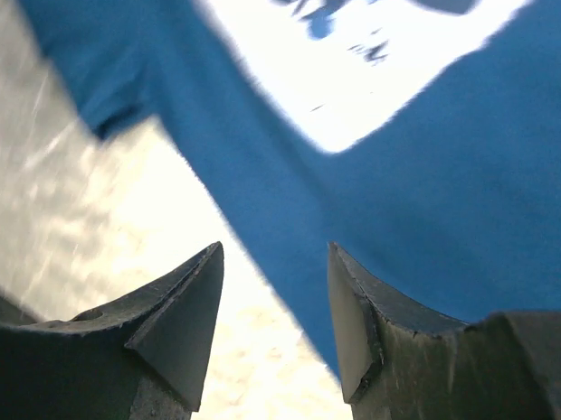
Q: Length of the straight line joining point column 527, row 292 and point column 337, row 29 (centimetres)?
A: About 24.0 centimetres
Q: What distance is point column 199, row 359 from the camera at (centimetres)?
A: About 11.1 centimetres
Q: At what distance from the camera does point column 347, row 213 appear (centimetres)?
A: About 27.1 centimetres
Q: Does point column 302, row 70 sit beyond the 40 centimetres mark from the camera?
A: No
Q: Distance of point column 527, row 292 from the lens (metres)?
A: About 0.261 metres
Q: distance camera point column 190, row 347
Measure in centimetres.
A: About 10.2 centimetres
